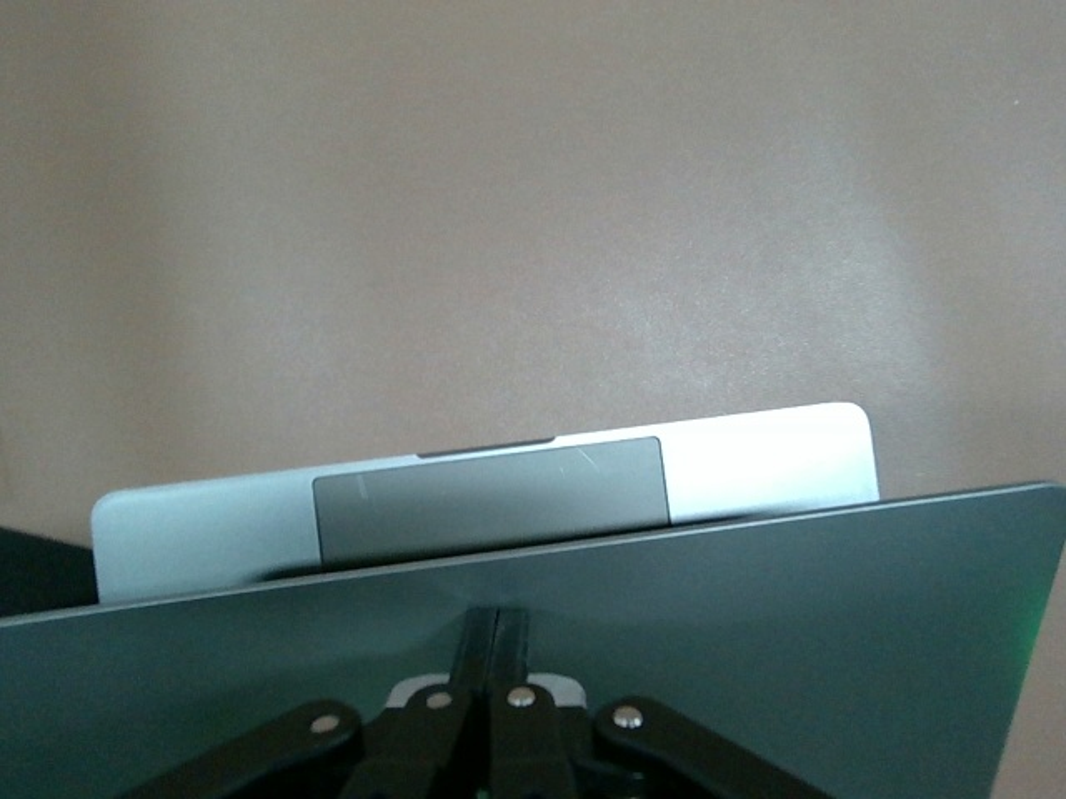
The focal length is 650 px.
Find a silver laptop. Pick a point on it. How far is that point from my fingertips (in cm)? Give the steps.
Where the fingertips would meet: at (497, 650), depth: about 16.4 cm
Silver laptop: at (250, 528), depth: about 24.5 cm
Forward = object depth - fingertip depth = 24.5 - 16.4 = 8.1 cm
Right of the fingertips: about -9.9 cm
Down from the fingertips: about -1.6 cm
Distance = sqrt(forward^2 + right^2 + down^2) = sqrt(8.1^2 + (-9.9)^2 + (-1.6)^2) = 12.9 cm
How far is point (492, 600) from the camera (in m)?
0.16
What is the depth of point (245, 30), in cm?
26.2
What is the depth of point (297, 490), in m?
0.25
